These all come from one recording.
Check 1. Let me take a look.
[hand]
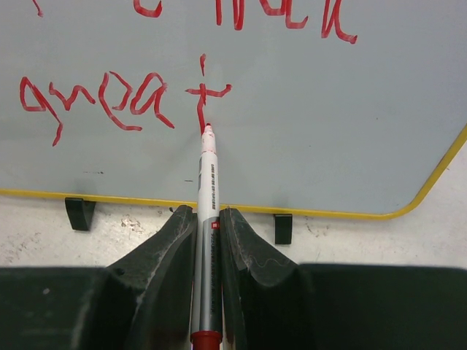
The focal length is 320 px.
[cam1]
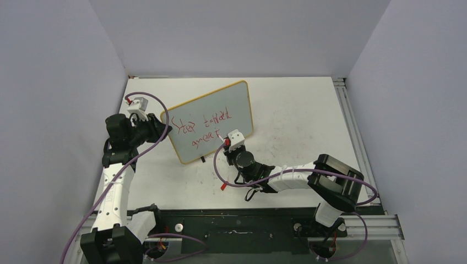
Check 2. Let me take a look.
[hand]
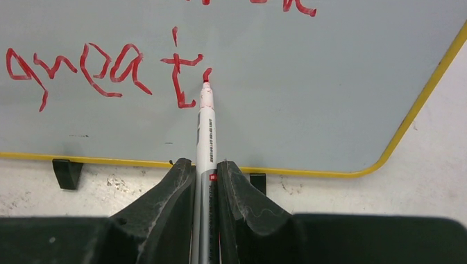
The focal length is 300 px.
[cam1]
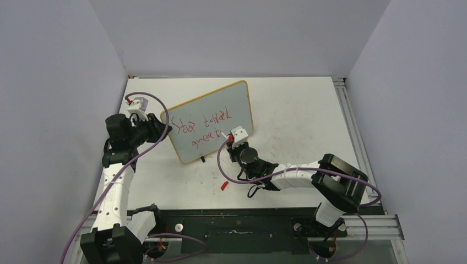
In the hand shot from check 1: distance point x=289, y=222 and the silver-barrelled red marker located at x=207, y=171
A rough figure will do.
11 centimetres
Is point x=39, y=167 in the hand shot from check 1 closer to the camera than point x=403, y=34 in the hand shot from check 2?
no
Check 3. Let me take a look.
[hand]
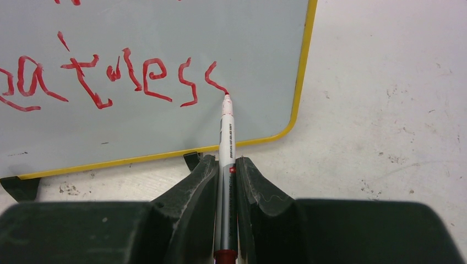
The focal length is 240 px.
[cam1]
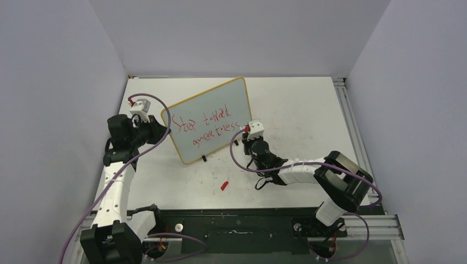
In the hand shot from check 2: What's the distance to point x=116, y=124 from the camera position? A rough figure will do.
22 centimetres
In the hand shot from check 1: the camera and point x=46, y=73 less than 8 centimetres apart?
no
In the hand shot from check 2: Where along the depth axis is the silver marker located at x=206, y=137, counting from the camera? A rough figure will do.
16 centimetres
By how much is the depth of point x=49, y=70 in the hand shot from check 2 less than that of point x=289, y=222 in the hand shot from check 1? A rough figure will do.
6 centimetres
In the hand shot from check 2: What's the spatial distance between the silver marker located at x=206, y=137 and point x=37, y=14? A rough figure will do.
12 centimetres
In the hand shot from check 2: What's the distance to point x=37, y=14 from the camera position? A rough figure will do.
16 centimetres
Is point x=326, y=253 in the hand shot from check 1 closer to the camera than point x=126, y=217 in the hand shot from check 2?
no
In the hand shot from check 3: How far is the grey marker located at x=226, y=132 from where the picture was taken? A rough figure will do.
16 centimetres
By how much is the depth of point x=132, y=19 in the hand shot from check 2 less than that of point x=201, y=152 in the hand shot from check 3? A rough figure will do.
7 centimetres
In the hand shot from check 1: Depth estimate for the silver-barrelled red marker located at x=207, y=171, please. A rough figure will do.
16 centimetres
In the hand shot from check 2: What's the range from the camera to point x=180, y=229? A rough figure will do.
8 centimetres
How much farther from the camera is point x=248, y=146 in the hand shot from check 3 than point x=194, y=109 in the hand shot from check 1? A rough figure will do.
6 centimetres
